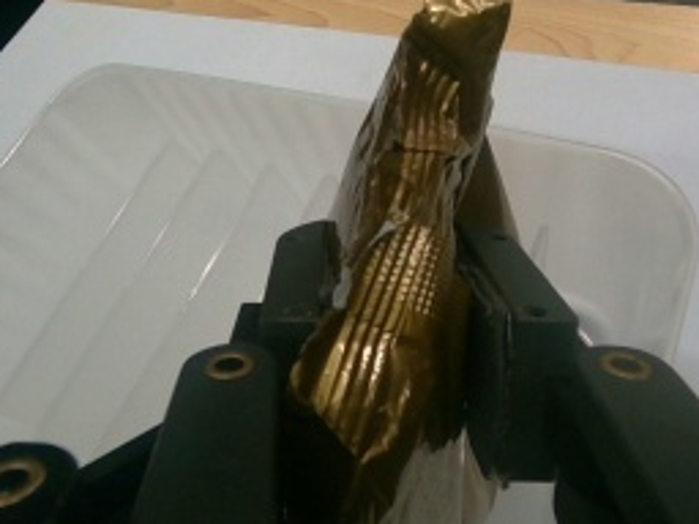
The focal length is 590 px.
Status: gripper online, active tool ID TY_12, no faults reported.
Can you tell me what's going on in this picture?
A robot gripper is holding a shiny, crinkled packet above a translucent plastic tray that sits on a white surface.

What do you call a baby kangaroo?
A joey

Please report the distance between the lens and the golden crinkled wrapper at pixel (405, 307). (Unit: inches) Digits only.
3.1

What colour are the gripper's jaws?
The gripper's jaws are black.

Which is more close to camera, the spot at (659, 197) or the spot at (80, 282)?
spot at (659, 197)

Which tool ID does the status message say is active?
TY_12

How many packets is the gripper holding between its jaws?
It is holding one packet.

